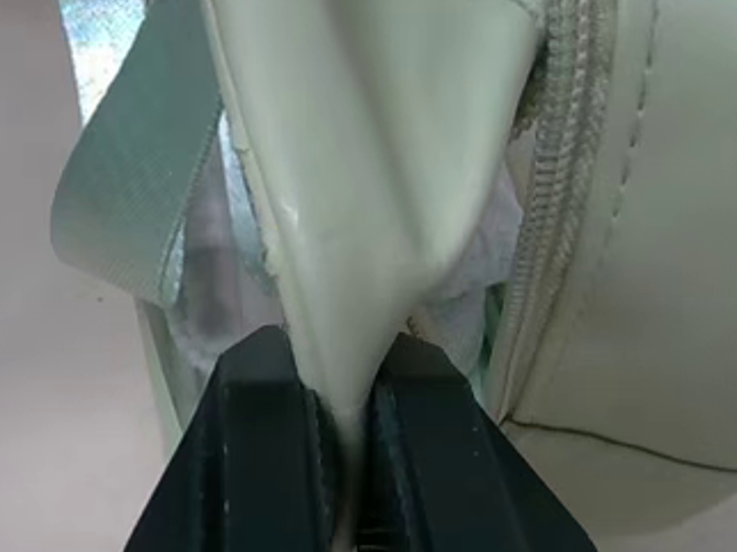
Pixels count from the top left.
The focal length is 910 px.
Depth-wise, the point at [612, 129] or the point at [17, 436]: which comes first? Reply in plain English.
The point at [612, 129], by the look of it.
i need the depth for the point at [726, 461]
No need to be exact. Reply in plain English.
Somewhere near 131 mm.
Give me the depth of the point at [676, 353]. No need to be exact. Reply in plain English.
Depth: 107 mm.
